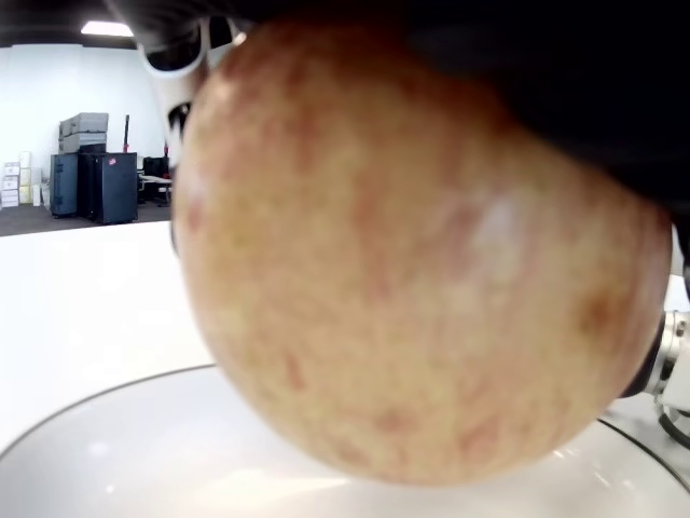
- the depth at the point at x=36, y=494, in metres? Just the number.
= 0.074
